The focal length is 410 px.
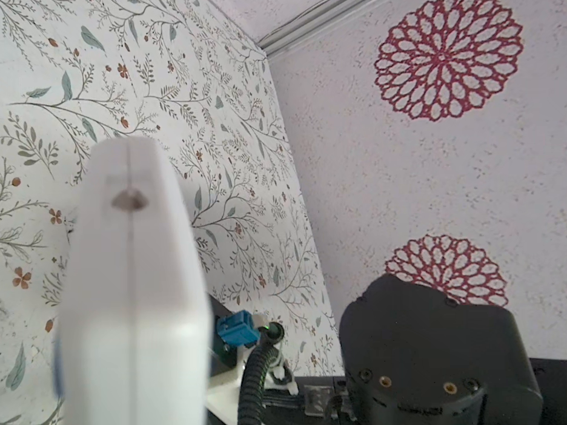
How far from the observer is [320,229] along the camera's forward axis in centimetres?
89.1

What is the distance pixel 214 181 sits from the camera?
1.722ft

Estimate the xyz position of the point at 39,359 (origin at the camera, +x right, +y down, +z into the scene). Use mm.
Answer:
(-154, 91, 231)

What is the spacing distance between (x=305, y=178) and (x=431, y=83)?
0.262m

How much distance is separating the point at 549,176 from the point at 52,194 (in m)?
0.737

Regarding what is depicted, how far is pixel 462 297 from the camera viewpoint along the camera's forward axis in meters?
0.802

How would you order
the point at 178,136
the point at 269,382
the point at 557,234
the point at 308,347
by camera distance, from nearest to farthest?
the point at 269,382
the point at 178,136
the point at 308,347
the point at 557,234

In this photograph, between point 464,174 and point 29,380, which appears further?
point 464,174

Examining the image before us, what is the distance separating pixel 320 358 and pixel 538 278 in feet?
1.116

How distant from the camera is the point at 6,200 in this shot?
23.4 centimetres

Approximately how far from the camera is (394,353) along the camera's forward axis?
0.666ft

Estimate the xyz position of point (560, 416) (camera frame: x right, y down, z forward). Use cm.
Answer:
(12.1, 8.9, 24.6)

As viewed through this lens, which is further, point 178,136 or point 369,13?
point 369,13

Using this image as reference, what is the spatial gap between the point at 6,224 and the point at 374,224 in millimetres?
710

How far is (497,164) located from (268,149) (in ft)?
1.162

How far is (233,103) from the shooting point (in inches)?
25.95

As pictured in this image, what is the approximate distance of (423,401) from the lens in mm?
191

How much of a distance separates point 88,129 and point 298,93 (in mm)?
654

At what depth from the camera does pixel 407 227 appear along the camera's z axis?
83.8 centimetres

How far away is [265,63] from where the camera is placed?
0.875m

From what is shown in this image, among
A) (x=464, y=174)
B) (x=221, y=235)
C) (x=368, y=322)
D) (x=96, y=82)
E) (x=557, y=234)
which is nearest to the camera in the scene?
(x=368, y=322)

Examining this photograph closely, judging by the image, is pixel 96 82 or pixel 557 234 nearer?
pixel 96 82

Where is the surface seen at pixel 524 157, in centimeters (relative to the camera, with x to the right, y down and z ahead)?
(34.7, -8.1, 78.5)
